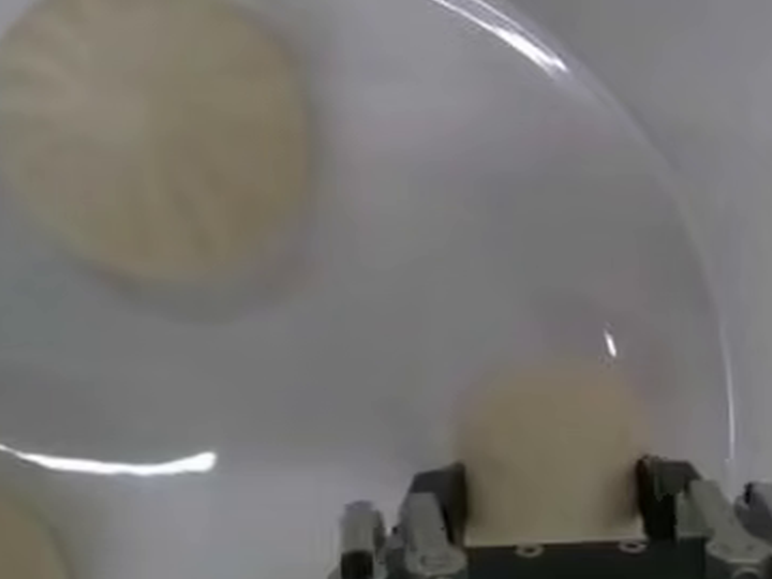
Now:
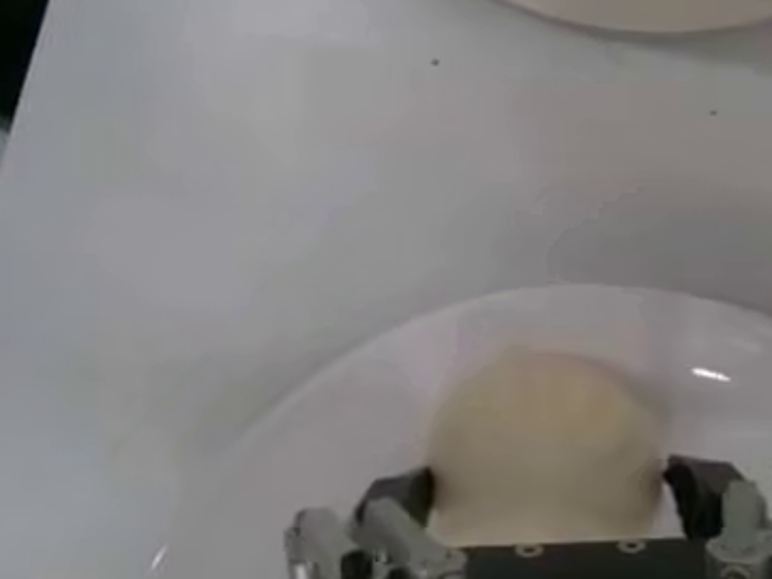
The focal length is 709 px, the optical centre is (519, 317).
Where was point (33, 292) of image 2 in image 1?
out of view
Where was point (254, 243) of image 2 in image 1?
out of view
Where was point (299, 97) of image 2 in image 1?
out of view
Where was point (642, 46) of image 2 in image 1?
out of view
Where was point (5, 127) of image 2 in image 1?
out of view
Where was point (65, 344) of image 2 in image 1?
out of view
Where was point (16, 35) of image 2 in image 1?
out of view
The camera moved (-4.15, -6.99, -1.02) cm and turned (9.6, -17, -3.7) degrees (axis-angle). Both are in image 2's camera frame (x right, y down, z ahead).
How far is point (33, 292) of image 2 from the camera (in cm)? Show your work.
In image 1: out of view, so can't triangulate
Estimated depth: about 25.5 cm
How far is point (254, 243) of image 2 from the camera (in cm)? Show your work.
In image 1: out of view, so can't triangulate
Estimated depth: about 26.1 cm
